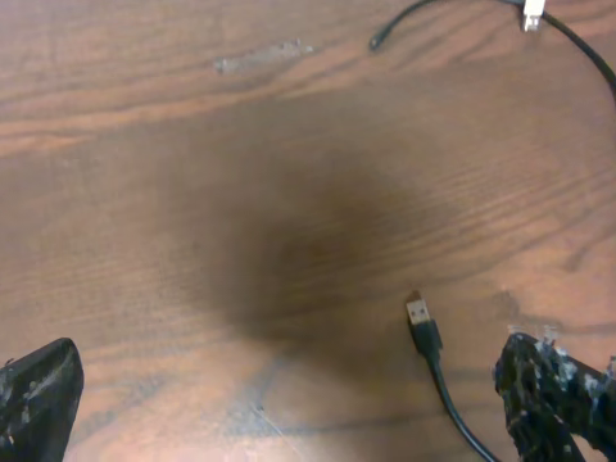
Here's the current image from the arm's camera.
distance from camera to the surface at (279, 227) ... 27.8 centimetres
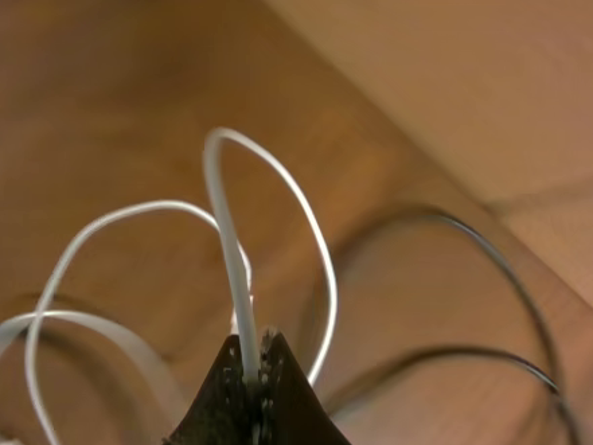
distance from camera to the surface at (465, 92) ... 27.5 centimetres
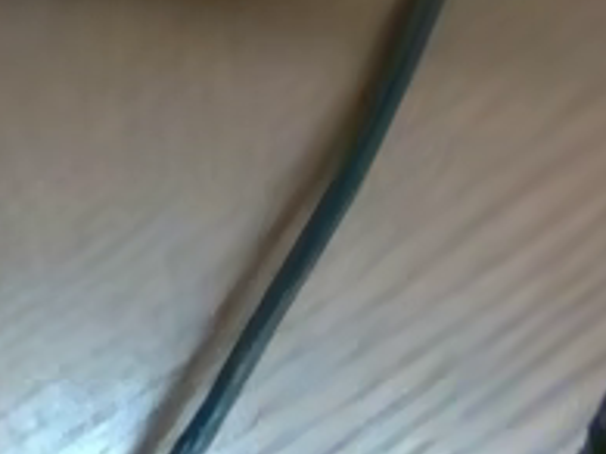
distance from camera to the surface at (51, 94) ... 16.4 centimetres
